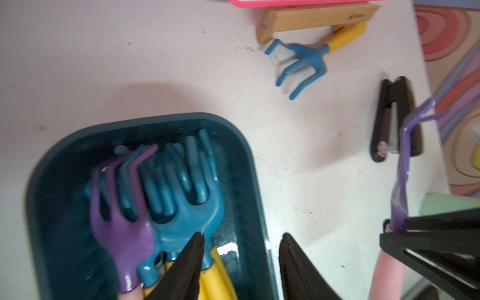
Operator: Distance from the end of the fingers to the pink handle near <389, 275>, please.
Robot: I'd put it at 8.1 inches.
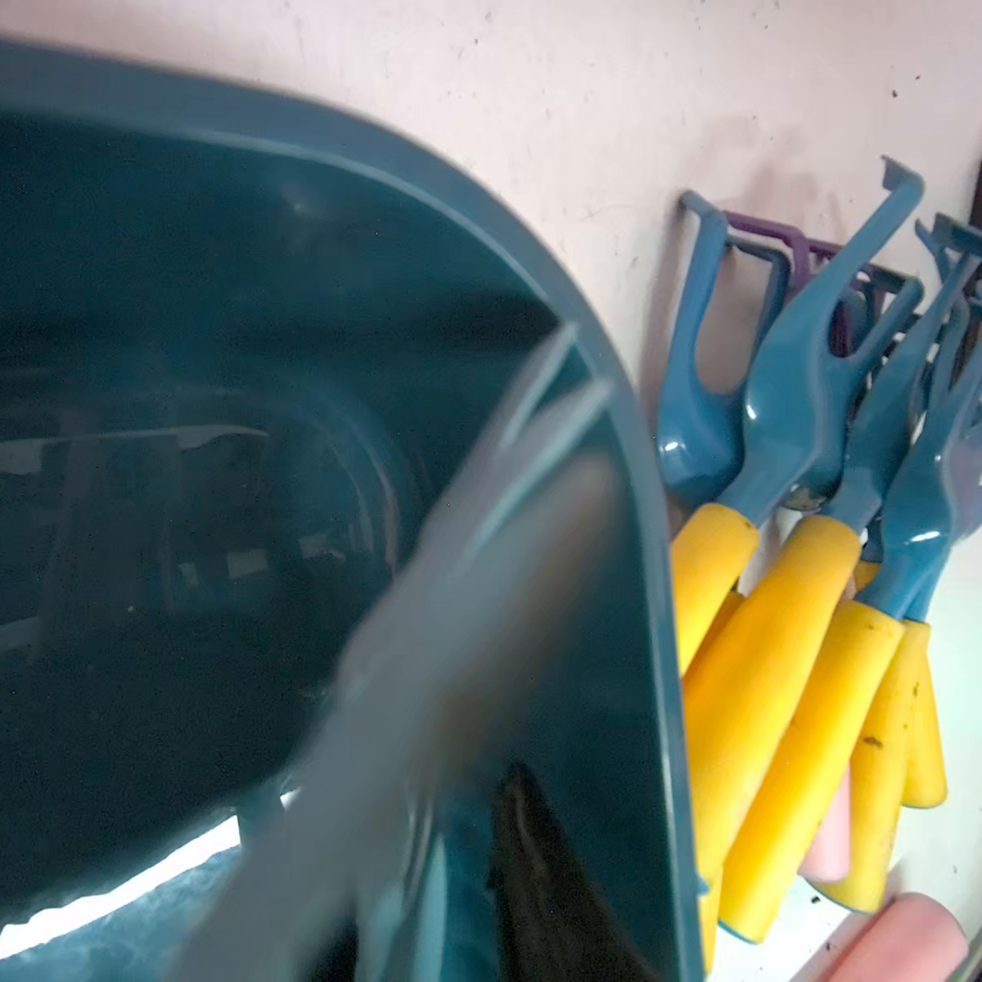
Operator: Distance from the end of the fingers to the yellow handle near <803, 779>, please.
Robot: I'd put it at 5.2 inches.
